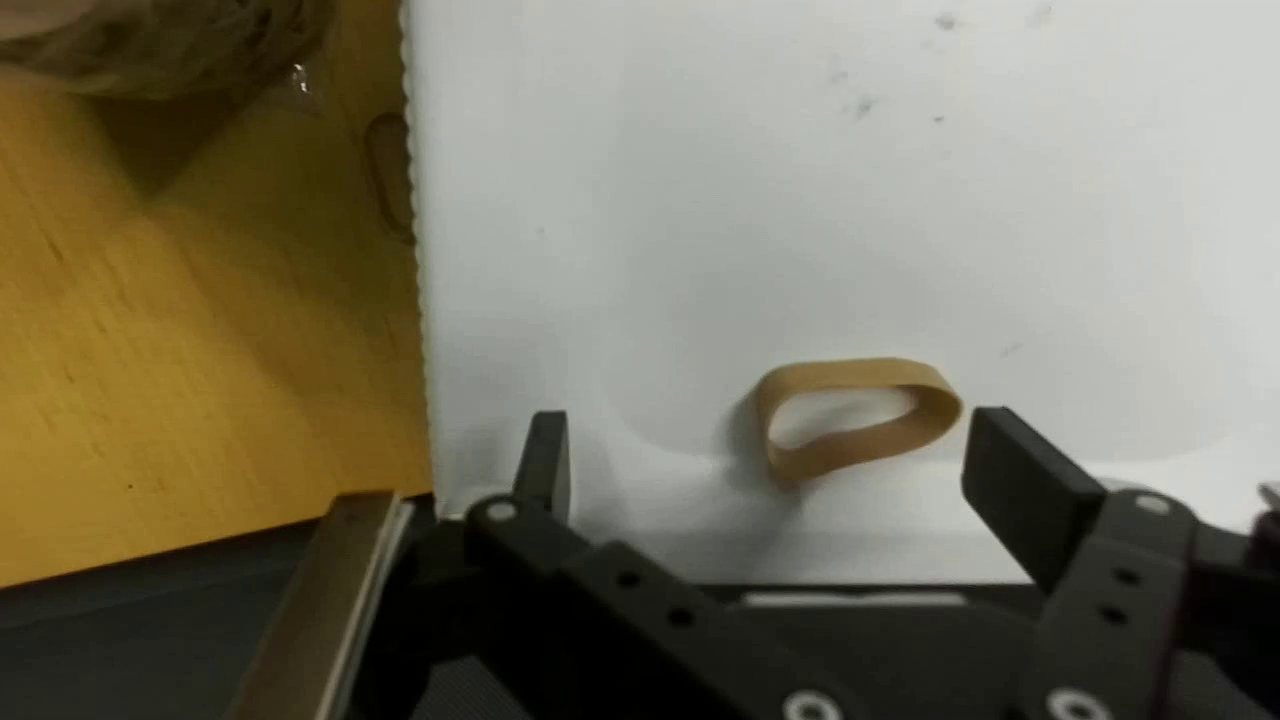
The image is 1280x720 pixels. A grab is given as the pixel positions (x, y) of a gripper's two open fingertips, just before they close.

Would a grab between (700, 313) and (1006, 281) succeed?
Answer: No

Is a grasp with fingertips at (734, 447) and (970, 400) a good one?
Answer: Yes

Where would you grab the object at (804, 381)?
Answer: [[720, 427], [981, 386]]

